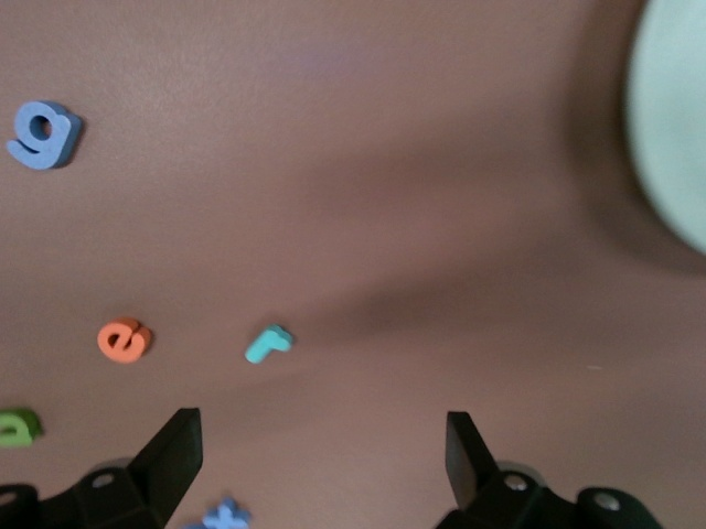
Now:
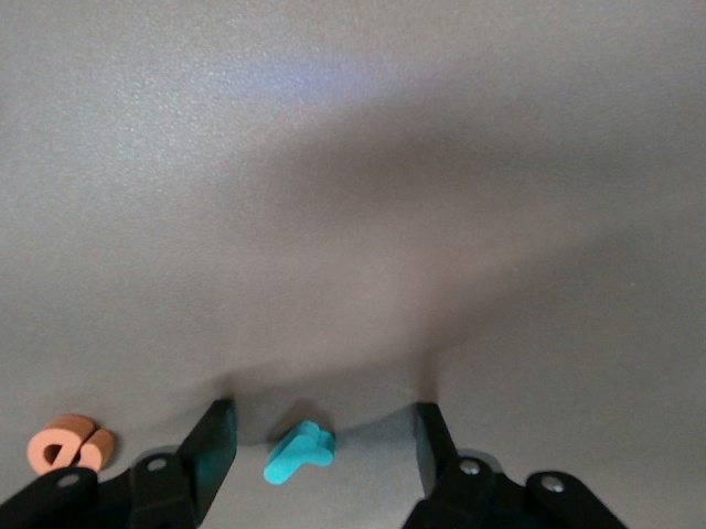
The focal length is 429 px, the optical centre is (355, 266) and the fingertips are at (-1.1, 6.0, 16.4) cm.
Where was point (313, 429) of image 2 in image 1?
[278, 328]
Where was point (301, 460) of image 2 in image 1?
[270, 347]
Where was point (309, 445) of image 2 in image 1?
[275, 337]
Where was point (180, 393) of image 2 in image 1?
[194, 305]
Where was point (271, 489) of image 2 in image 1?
[251, 364]
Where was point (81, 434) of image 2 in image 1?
[131, 327]
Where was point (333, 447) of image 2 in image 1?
[291, 340]
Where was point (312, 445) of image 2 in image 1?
[277, 337]
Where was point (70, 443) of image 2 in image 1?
[124, 333]
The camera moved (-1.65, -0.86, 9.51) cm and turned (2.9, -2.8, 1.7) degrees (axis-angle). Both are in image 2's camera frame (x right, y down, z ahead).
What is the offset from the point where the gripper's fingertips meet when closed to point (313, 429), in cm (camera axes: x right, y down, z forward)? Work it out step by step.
Match in image 1: (278, 328)
Lens distortion: small
Corrected for the turn = (278, 328) rotated by (-2.9, 2.8, -1.7) degrees = (301, 352)
Parallax in y = 352 - 429 = -77 px
Pixels from centre = 352 - 266 = 86 px
Depth = (focal length * move down - pixels from centre * move ahead) / parallax = (429 * (-0.86) - 86 * 9.51) / (-77) = (-368.94 - 817.86) / (-77) = -1186.8 / (-77) = 15.4 cm
Right of the camera = (x - centre x) * depth / focal length = (313 - 355) * 15.4 / 429 = -1.5 cm
Down from the camera = (y - centre y) * depth / focal length = (429 - 266) * 15.4 / 429 = 5.9 cm
From the fingertips = (right, down, depth) - fingertips = (-1.5, 5.9, 15.4) - (-1.1, 6.0, 16.4) = (-0.4, -0.1, -1.0) cm
Between the fingers? yes
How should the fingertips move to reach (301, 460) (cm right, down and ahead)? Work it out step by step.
Match in image 1: (270, 347)
Lens distortion: small
Corrected for the turn = (270, 347) rotated by (-2.9, 2.8, -1.7) degrees = (294, 371)
Parallax in y = 371 - 460 = -89 px
Pixels from centre = 371 - 266 = 105 px
Depth = (focal length * move down - pixels from centre * move ahead) / parallax = (429 * (-0.86) - 105 * 9.51) / (-89) = (-368.94 - 998.55) / (-89) = -1367.49 / (-89) = 15.4 cm
Right of the camera = (x - centre x) * depth / focal length = (301 - 355) * 15.4 / 429 = -1.9 cm
Down from the camera = (y - centre y) * depth / focal length = (460 - 266) * 15.4 / 429 = 7.0 cm
From the fingertips = (right, down, depth) - fingertips = (-1.9, 7.0, 15.4) - (-1.1, 6.0, 16.4) = (-0.8, 1.0, -1.0) cm
Between the fingers? yes
